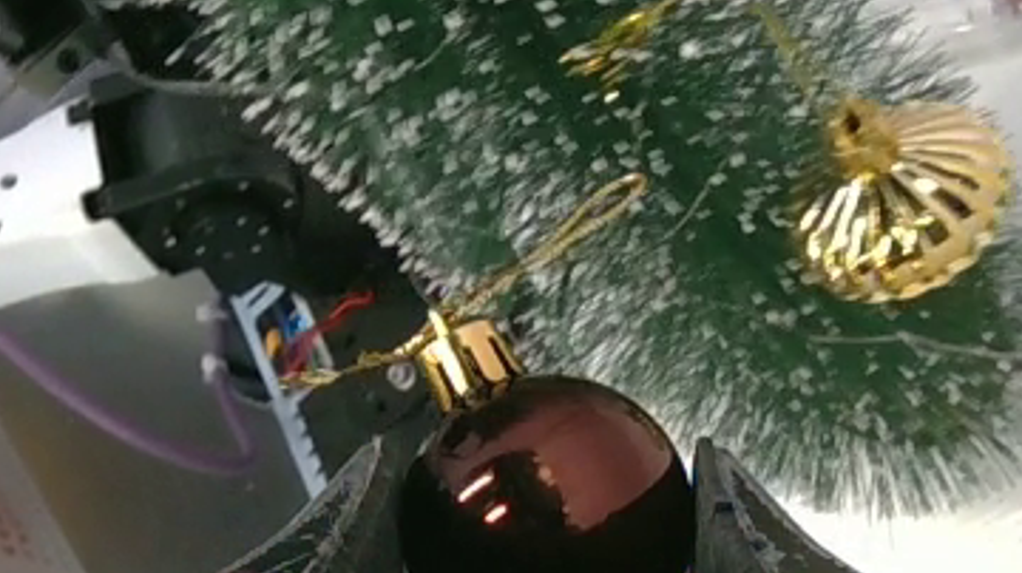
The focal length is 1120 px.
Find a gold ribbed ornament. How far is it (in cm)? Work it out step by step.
Location: (909, 217)
Edge pixels: (872, 301), (938, 105)
Apparent span = √((938 - 872)² + (301 - 105)²) = 207 px
True span ≈ 3.6 cm
Depth = focal length · true span / apparent span = 1120 · 3.6 / 207 = 19.5 cm
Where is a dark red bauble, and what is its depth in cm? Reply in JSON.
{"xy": [549, 494], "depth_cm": 12.6}
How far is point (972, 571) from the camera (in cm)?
39.4
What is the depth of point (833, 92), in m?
0.188
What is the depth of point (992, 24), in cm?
41.6
